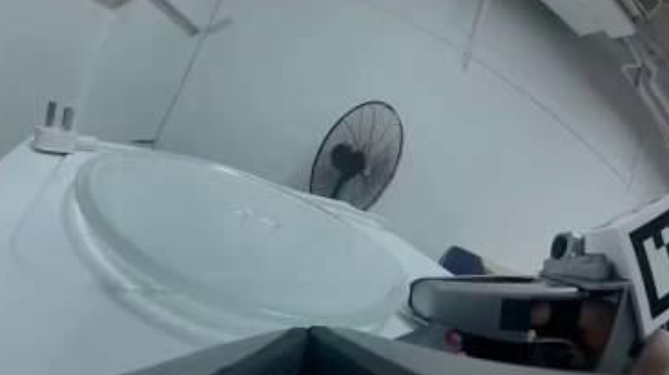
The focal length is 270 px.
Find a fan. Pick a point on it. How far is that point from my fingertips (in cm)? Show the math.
Where the fingertips would meet: at (319, 315), depth ≈ 11.0 cm
Fan: at (360, 155), depth ≈ 160.0 cm
Forward = object depth − fingertip depth = 160.0 − 11.0 = 149.0 cm
Right of the fingertips ≈ 34.3 cm
Down from the fingertips ≈ -25.4 cm
Straight-line distance = √(forward² + right² + down²) = √(149.0² + 34.3² + (-25.4)²) = 155.0 cm
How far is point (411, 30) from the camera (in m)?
1.67
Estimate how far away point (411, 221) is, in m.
1.93
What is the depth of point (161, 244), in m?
0.14
